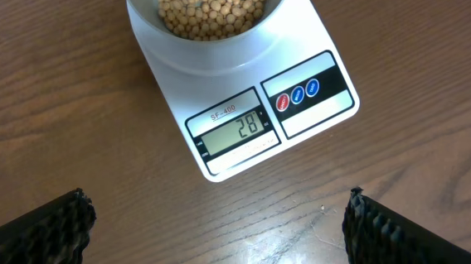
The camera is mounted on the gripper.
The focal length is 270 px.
[request] The display — how wide is it in reality, in centimeters? Answer in JSON.
[reply] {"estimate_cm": 2}
[request] Please, the length of the display, in centimeters? Answer in JSON.
[reply] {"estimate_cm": 5}
[request] How much distance separates the camera from the display, in centimeters? Answer in JSON.
[reply] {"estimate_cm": 23}
[request] What's the camera depth reading for the white scale, in centimeters? Answer in JSON.
[reply] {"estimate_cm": 23}
